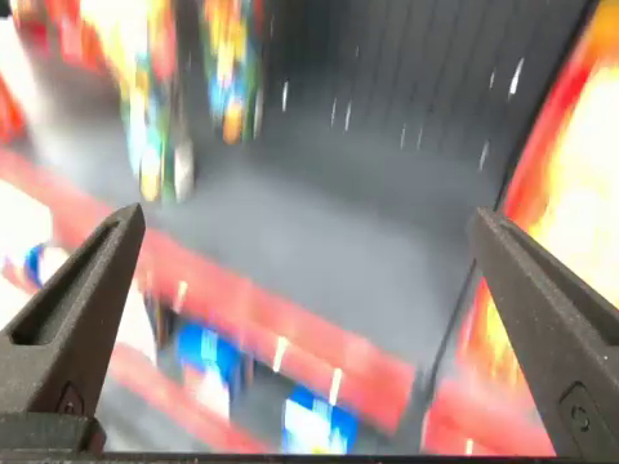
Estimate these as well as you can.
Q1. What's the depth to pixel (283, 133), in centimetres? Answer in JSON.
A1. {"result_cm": 53.3}

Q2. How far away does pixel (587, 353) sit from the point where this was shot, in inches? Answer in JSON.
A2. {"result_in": 3.2}

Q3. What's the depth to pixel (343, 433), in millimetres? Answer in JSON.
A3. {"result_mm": 535}

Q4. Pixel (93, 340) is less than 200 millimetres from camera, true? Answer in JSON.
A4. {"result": true}

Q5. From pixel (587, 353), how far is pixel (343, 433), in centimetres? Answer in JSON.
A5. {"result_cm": 51.1}

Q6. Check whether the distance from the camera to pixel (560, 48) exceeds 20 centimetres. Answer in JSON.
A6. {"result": true}

